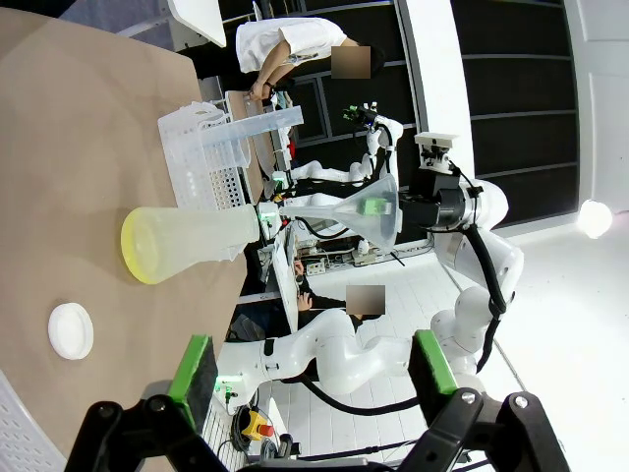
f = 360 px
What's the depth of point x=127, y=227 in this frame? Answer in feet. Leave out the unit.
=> 1.3
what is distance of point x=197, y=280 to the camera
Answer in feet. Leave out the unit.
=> 2.0
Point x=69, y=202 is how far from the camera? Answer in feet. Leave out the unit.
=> 1.0
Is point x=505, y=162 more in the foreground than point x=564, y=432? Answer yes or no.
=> No
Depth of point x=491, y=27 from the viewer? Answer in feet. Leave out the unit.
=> 11.3
